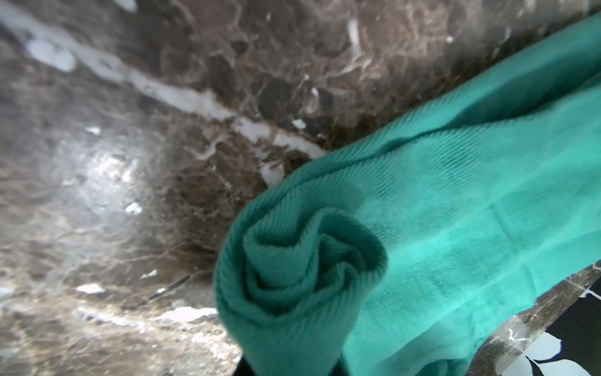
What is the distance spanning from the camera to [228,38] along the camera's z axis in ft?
0.200

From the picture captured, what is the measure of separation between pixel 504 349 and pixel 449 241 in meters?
0.406

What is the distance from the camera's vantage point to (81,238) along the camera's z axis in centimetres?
6.7

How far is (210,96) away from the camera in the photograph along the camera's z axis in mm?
65

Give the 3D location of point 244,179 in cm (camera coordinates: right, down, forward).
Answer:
(-1.9, -0.2, 7.8)

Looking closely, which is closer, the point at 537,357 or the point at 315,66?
the point at 315,66

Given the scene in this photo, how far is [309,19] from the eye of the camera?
6.6cm

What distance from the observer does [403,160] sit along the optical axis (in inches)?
3.37

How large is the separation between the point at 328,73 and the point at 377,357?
0.152 meters

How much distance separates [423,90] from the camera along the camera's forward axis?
9.1 centimetres

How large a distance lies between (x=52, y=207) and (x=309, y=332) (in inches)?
3.29

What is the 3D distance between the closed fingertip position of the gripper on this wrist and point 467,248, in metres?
0.106

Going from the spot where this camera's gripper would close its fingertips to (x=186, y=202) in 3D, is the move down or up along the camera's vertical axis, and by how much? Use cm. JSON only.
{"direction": "up", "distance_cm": 4.4}

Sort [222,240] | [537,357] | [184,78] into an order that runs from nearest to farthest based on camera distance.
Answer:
[184,78] → [222,240] → [537,357]

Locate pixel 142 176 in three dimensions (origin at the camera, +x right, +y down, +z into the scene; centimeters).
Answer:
(-4.9, -0.2, 6.7)

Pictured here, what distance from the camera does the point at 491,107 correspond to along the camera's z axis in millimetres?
95

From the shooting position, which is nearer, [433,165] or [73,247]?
[73,247]

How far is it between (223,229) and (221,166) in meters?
0.025

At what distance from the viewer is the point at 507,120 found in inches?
3.67

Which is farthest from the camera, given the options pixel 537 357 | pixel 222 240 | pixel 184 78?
pixel 537 357

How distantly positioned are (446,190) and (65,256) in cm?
14.6

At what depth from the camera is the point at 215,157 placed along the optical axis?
7.2cm

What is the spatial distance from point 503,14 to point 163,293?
0.181 m

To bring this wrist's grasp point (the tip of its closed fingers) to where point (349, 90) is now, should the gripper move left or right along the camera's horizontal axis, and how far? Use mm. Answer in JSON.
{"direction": "right", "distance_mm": 20}

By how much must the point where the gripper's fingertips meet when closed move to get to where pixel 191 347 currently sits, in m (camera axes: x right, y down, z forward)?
(-0.051, 0.023, 0.006)

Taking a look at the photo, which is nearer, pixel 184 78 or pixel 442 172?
pixel 184 78

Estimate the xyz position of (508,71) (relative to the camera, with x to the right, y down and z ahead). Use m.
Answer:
(0.092, -0.046, 0.091)
